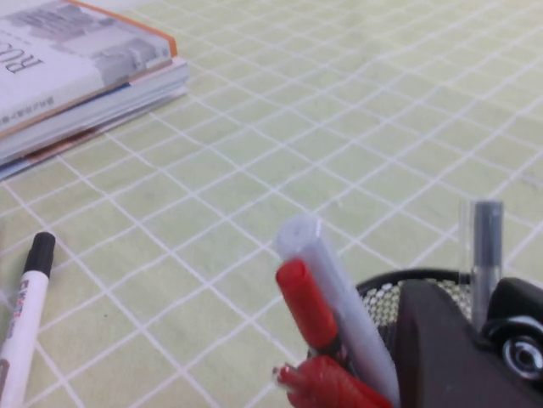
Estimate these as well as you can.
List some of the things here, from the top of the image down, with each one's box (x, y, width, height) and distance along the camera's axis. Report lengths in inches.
book: [0, 0, 177, 139], 17.5 in
book: [0, 57, 188, 108], 17.2 in
book: [0, 87, 186, 94], 16.3 in
white marker with black cap: [0, 232, 56, 176], 10.5 in

